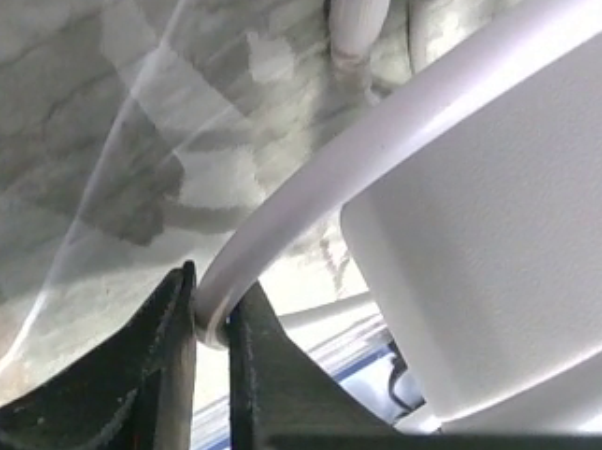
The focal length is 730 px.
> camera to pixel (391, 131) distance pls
9.5cm
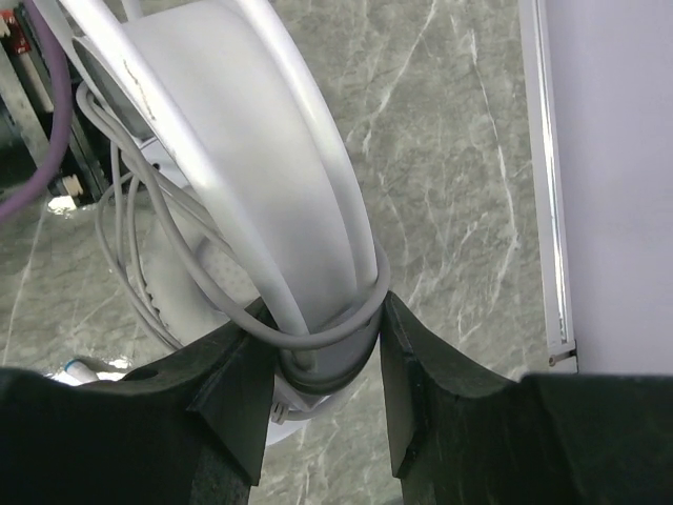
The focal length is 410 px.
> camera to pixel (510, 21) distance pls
39.7cm
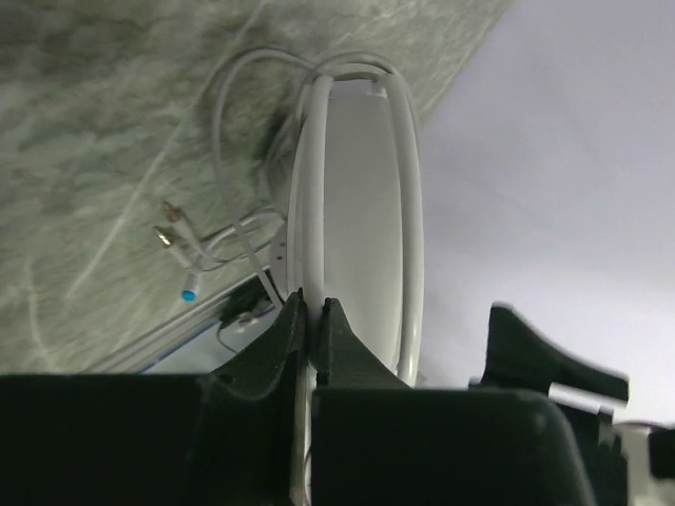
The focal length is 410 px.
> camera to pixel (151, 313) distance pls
32.5cm
